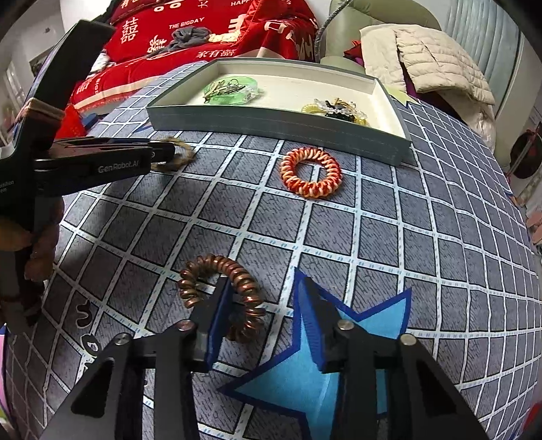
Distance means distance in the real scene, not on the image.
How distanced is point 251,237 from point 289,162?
7.2cm

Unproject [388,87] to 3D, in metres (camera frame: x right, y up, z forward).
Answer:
(0.246, 0.278, 0.342)

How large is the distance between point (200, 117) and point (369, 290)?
8.62 inches

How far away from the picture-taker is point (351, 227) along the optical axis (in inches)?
5.96

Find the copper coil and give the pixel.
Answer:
(234,277)

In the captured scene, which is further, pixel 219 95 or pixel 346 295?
pixel 219 95

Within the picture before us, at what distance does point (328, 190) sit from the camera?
0.16m

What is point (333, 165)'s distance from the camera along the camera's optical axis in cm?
17.4

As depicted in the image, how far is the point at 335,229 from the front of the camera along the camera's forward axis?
0.15 meters

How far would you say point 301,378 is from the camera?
3.77 inches

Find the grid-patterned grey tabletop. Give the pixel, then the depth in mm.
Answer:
[410, 236], 149 mm

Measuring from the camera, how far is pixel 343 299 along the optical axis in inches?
4.83

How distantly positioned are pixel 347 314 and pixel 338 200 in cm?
8.7

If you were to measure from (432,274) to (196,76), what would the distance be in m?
0.39

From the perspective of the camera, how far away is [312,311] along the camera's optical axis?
0.273 feet

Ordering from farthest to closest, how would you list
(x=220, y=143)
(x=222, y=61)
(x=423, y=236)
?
(x=222, y=61)
(x=220, y=143)
(x=423, y=236)

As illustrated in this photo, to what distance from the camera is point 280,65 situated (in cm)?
30.5

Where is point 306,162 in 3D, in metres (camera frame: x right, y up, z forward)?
(0.032, 0.052, 0.190)

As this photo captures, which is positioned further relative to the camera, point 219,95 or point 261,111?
point 219,95
